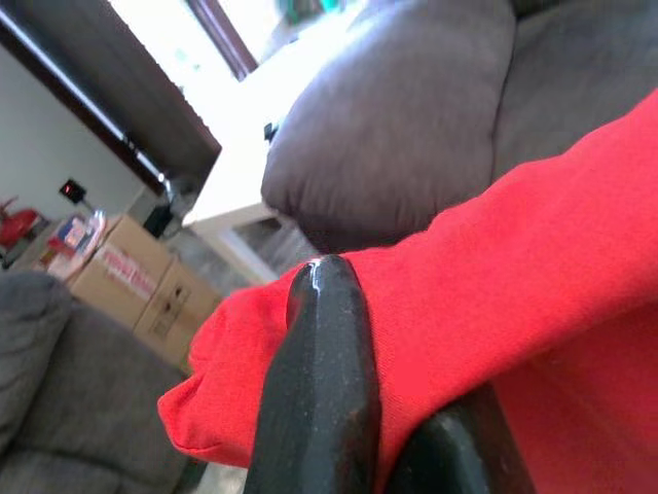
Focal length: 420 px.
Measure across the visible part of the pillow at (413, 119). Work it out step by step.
True span ≈ 25.2 cm
Endpoints: (297, 100), (492, 132)
Span in the image = √((492 - 297)² + (132 - 100)²) = 198 px
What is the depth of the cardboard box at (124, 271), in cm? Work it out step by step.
True span ≈ 17.4 cm
Endpoints: (95, 252), (155, 292)
Span in the image = √((155 - 95)² + (292 - 252)²) = 72 px
Distance from the camera = focal length × true span / span in the image = 420 × 17.4 / 72 = 101.5 cm
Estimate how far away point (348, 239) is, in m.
0.525
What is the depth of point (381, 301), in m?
0.070
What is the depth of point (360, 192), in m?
0.454
